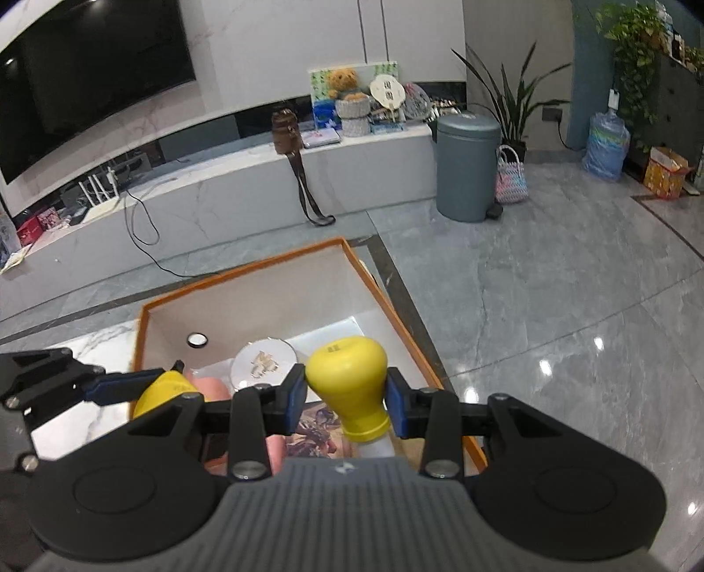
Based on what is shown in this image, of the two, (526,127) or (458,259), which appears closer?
(458,259)

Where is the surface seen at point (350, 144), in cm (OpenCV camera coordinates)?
(0.9, -58.0, 116.7)

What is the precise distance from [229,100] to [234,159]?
0.914 feet

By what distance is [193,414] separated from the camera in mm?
76

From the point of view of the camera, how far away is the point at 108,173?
1.160 metres

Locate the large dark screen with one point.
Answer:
(88, 75)

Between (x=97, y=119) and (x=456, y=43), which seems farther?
(x=456, y=43)

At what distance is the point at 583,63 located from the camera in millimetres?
1193

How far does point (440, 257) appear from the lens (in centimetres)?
109.2

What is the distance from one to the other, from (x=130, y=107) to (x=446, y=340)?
1.563 m

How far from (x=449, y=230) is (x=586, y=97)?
58.25 inches

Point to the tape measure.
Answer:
(164, 391)

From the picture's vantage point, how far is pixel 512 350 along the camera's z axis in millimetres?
788

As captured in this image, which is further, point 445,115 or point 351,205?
point 351,205

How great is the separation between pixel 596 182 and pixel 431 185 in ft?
3.664

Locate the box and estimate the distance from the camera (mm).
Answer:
[247, 273], 297 mm

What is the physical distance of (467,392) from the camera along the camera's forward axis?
2.389 feet

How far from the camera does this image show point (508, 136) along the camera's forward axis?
129.1cm

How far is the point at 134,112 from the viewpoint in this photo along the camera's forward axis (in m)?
1.062

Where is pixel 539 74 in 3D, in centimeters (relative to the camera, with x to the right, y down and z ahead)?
(103.5, -120.3, 124.6)
